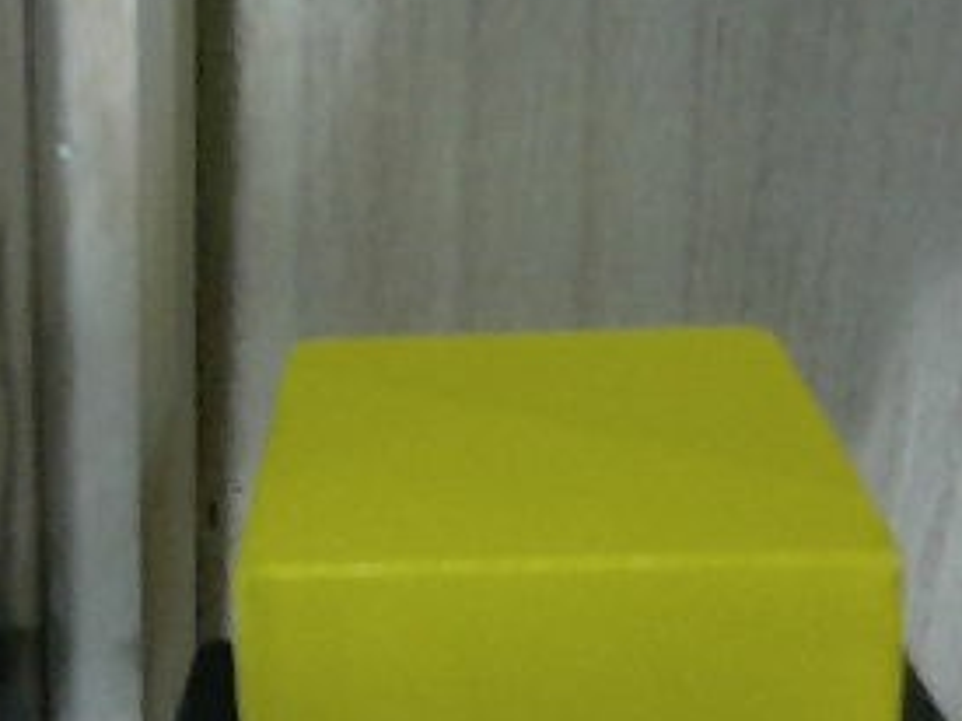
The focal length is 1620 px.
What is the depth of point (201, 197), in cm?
17.7
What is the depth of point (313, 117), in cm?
17.5
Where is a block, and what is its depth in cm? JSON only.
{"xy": [568, 649], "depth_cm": 12.2}
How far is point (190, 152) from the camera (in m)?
0.169
